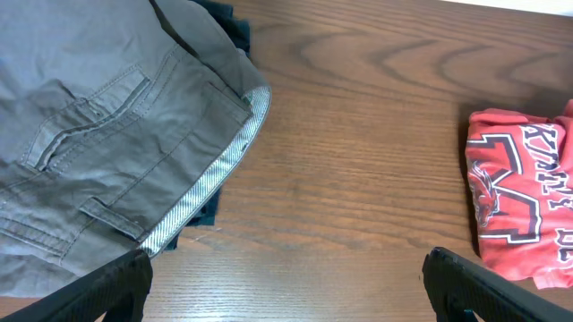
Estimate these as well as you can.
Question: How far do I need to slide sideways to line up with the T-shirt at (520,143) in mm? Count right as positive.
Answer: +258

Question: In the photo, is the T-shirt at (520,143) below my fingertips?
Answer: no

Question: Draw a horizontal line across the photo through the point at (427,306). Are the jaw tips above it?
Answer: yes

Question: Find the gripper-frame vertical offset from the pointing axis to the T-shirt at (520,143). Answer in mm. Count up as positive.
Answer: -51

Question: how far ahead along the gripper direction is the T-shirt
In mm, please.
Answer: 227

